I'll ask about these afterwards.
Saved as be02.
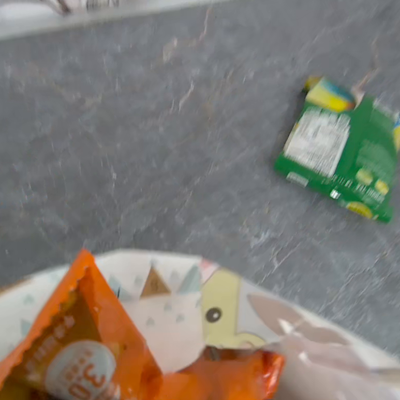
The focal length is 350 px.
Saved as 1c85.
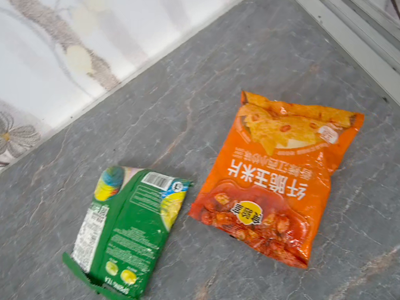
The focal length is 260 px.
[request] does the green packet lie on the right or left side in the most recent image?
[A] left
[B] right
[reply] A
